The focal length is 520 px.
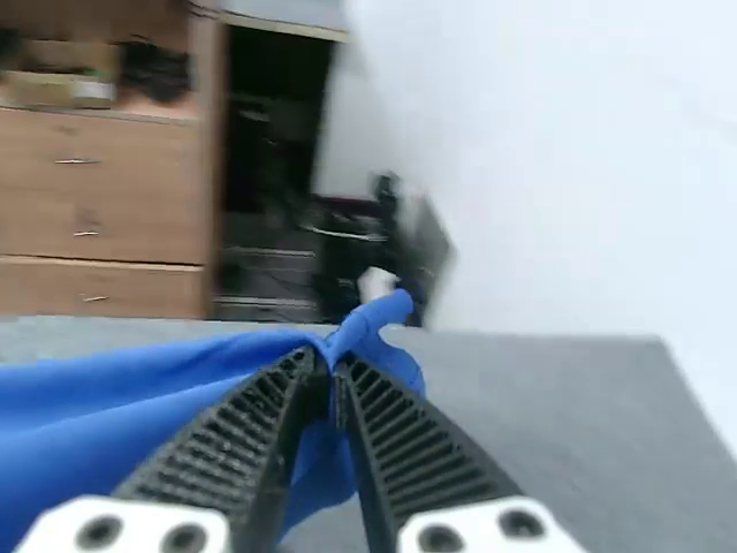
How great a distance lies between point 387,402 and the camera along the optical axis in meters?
0.105

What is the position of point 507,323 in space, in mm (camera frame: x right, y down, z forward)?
(247, 93, 898)

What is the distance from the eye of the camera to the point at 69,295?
1.158 meters

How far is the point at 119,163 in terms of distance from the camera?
3.401ft

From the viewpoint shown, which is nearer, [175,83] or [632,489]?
[632,489]

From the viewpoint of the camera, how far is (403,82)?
4.443ft

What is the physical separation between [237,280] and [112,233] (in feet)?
1.456

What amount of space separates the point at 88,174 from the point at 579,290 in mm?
924

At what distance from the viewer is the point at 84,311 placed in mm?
1188

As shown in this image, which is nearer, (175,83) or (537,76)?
(537,76)

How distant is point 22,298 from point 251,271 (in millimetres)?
582

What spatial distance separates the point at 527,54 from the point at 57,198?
926 millimetres

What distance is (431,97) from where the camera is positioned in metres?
1.225

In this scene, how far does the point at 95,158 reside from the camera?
40.21 inches

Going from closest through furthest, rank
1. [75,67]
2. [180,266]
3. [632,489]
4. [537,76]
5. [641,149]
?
[632,489] < [641,149] < [537,76] < [75,67] < [180,266]

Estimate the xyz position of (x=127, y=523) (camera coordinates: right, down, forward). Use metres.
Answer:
(-0.032, 0.035, 0.071)

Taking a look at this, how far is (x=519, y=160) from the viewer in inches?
34.45

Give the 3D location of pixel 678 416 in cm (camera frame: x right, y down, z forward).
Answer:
(31.1, 14.5, 51.7)

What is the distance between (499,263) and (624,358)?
397 millimetres

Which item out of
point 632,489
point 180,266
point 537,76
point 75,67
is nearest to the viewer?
point 632,489

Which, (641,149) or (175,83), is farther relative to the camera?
(175,83)

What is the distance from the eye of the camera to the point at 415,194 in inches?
51.82

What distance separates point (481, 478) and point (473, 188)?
99.5 centimetres
